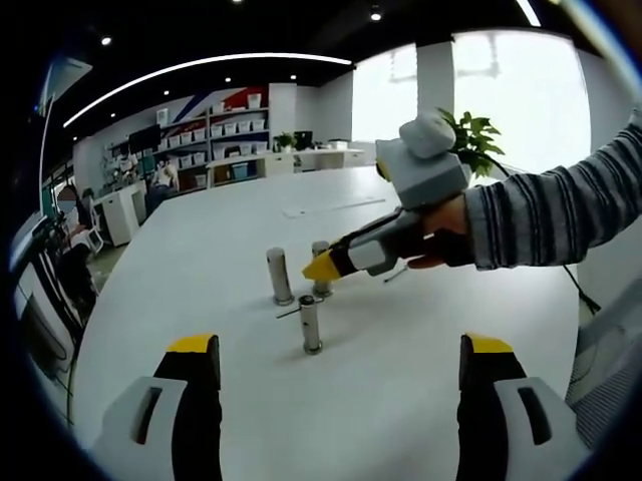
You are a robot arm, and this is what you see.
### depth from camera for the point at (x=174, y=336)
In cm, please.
About 17.0 cm.

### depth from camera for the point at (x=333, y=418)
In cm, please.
About 12.0 cm.

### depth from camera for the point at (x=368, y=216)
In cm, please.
About 47.6 cm.

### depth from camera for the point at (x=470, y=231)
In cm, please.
About 14.0 cm.

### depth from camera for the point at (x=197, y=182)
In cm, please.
About 411.4 cm.

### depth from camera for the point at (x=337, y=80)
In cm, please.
About 404.6 cm.

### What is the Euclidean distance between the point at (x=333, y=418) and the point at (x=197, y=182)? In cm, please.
It comes to 538.9 cm.

